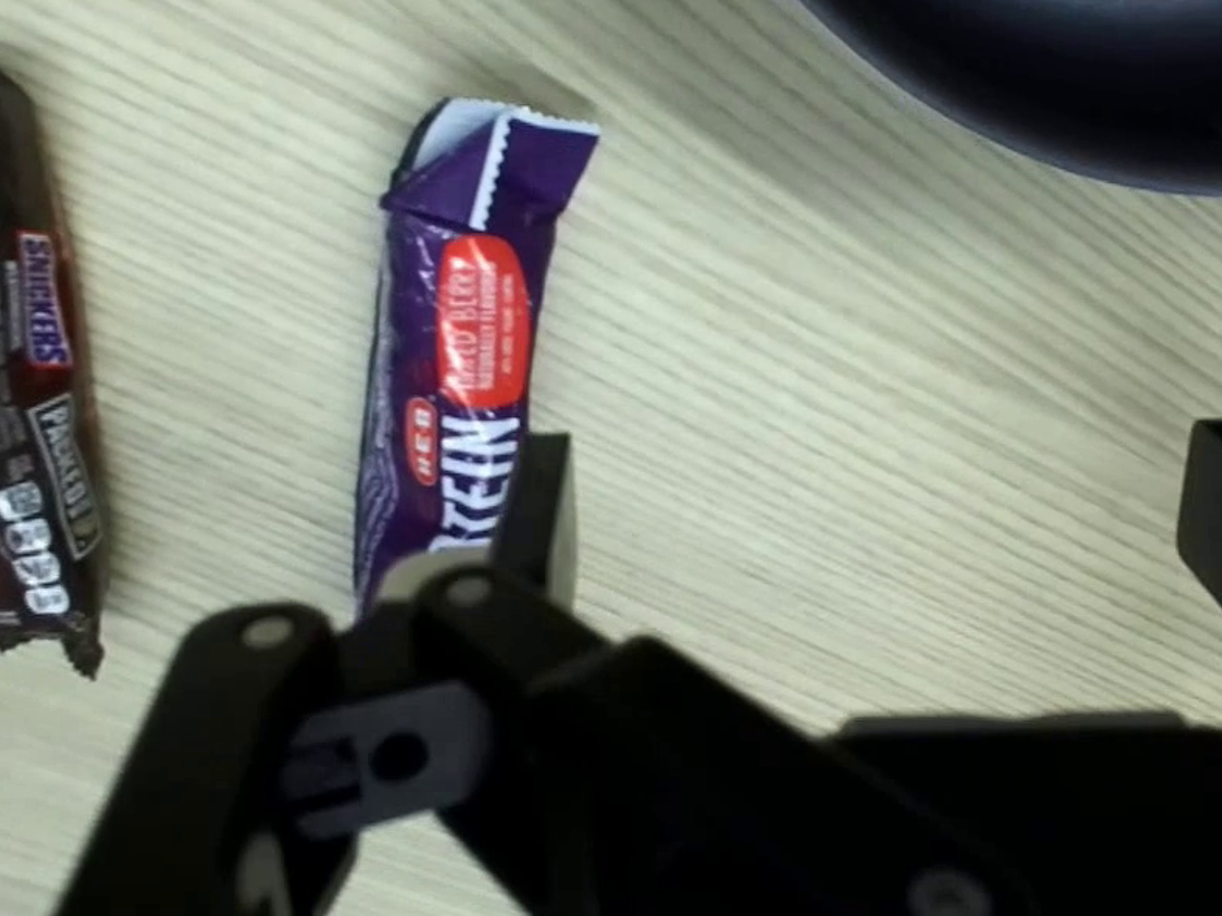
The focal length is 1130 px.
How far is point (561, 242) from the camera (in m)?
0.266
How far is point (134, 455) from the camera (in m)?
0.269
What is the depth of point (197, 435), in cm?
26.9
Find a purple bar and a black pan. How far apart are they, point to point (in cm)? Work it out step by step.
Purple bar: at (455, 311), depth ≈ 23.3 cm
Black pan: at (1061, 93), depth ≈ 23.6 cm
Gap across the image ≈ 13.4 cm
Depth gap = 23.6 - 23.3 = 0.3 cm
Straight-line distance = √(gap across the image² + depth gap²) = √(13.4² + 0.3²) = 13.4 cm
